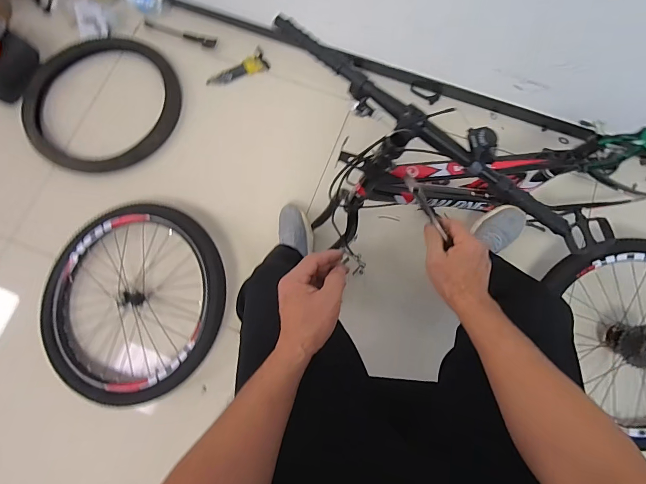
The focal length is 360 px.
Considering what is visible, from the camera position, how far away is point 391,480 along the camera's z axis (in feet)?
1.58

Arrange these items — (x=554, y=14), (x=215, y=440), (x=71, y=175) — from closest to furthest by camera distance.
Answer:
1. (x=215, y=440)
2. (x=554, y=14)
3. (x=71, y=175)

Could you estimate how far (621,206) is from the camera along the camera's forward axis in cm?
102.8

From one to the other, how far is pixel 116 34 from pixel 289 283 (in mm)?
1292

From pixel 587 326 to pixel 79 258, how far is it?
57.43 inches

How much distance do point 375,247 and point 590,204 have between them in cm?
68.0

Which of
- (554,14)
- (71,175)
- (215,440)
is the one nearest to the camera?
(215,440)

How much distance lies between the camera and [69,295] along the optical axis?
1051mm

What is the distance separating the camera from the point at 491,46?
3.293 ft

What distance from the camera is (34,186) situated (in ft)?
3.68

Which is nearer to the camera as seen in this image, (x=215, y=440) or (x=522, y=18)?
(x=215, y=440)

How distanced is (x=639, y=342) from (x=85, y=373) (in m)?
1.41

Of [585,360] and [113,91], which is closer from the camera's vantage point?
[585,360]

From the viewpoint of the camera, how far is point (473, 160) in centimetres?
55.1

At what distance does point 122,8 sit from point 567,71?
1.42m

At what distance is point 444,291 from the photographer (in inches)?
18.96

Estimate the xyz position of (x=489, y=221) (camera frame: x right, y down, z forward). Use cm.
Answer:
(43.1, -5.3, 91.8)

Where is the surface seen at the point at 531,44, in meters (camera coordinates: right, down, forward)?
(0.562, -0.533, 0.950)

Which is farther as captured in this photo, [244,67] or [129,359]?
[244,67]

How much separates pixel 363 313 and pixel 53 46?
1333 millimetres

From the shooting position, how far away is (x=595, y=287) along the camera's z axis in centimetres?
95.4

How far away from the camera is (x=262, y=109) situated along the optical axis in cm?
120.2

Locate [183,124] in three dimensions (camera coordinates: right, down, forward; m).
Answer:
(-0.459, -0.389, 1.196)
